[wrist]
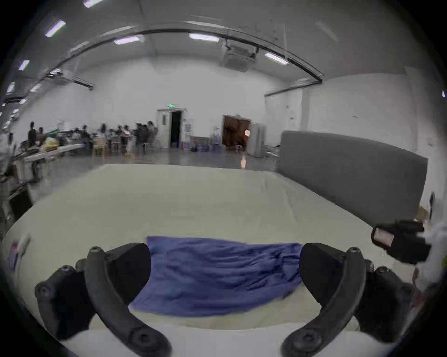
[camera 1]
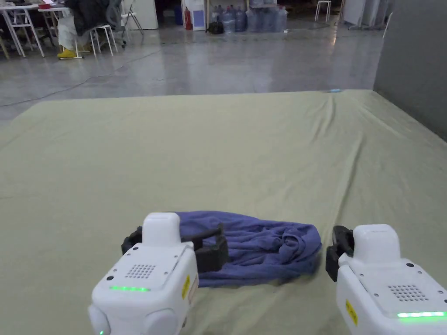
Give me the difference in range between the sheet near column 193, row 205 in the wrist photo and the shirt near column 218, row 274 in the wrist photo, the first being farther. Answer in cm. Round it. 32 centimetres.
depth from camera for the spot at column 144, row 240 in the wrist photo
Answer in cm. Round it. 33 centimetres.
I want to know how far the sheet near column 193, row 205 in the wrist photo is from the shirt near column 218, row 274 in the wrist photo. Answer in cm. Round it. 36 centimetres.
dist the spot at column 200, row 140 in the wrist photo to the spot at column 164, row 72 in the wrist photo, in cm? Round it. 444 centimetres.
